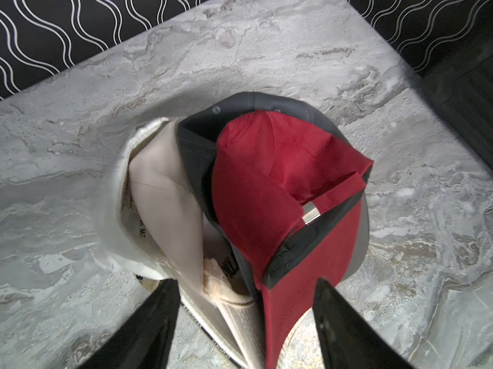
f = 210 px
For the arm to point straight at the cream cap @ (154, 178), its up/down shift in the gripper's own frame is 1.2 cm up.
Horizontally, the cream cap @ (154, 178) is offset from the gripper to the left.
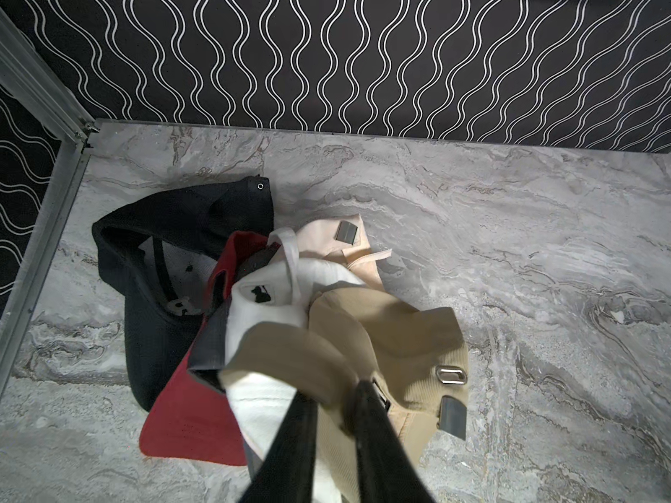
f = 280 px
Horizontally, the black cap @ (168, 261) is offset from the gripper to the left.
